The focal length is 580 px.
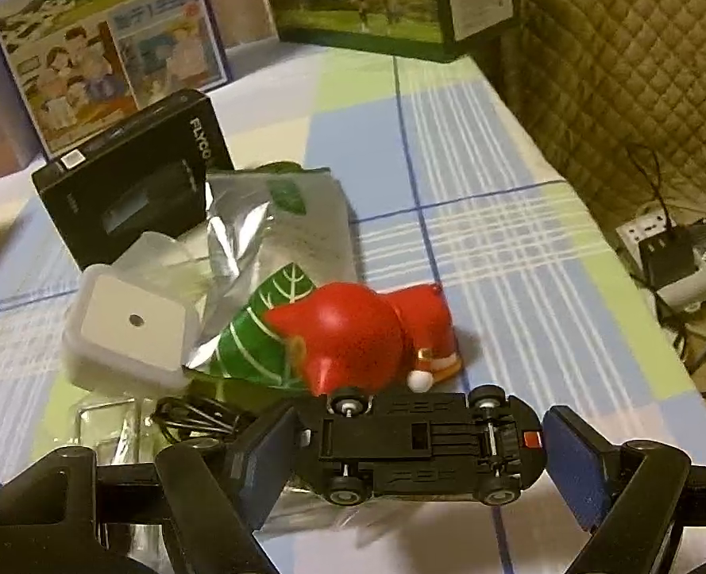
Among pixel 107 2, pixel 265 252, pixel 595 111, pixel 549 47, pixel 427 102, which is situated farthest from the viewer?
pixel 595 111

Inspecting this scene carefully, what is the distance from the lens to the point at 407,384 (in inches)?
9.03

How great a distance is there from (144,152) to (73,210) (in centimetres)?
5.8

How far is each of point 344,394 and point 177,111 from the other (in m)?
0.28

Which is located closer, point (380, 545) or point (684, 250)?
point (380, 545)

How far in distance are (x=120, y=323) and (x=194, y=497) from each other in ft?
0.67

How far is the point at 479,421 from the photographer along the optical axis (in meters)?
0.13

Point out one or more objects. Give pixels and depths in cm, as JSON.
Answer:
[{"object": "toy car", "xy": [423, 452], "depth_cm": 12.8}, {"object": "worktop", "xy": [477, 233], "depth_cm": 32.4}]

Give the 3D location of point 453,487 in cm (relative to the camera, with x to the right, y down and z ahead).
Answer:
(2.1, 4.4, 12.5)

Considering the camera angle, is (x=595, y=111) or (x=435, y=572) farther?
(x=595, y=111)

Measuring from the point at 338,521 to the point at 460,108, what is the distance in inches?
13.39

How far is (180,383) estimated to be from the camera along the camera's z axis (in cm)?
25.7

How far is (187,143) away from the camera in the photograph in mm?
371

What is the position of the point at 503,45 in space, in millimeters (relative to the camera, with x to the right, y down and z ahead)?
(175, -290, 655)

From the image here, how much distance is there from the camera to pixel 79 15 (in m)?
0.51

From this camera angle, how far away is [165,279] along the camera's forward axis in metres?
0.36

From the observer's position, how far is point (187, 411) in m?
0.23

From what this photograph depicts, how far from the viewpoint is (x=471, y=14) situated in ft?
1.69
